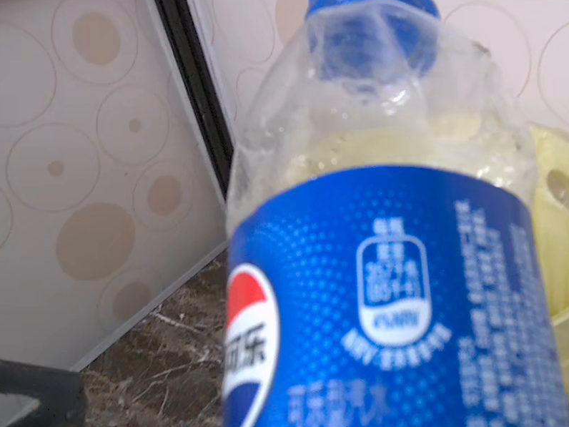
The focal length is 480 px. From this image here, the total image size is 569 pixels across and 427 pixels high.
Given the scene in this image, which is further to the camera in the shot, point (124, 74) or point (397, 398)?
point (124, 74)

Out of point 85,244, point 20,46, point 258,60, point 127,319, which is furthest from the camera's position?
point 127,319

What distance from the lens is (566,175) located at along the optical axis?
0.36 metres

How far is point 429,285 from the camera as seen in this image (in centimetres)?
6.0

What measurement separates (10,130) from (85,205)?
0.12m

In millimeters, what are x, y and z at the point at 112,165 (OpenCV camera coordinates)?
(-221, -60, 738)

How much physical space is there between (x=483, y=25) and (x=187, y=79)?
0.46 meters

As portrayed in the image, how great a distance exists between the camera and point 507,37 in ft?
1.39

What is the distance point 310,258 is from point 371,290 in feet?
0.03

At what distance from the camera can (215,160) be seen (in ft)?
2.76

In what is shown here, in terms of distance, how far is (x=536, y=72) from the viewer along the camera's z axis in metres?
0.42

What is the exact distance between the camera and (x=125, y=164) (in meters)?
0.75

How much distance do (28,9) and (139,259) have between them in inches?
13.16

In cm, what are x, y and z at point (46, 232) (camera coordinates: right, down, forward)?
(-28.4, 2.3, 69.9)

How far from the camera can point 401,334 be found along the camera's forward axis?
0.06m

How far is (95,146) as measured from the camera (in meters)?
0.72

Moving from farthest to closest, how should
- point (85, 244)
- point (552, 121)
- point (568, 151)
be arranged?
1. point (85, 244)
2. point (552, 121)
3. point (568, 151)

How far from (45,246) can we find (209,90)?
0.29 metres

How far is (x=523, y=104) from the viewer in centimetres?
44.6

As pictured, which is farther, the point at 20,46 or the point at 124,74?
the point at 124,74

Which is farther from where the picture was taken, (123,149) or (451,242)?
(123,149)

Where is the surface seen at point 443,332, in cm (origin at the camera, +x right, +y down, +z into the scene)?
(2.0, 1.4, 5.8)

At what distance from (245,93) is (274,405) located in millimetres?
710
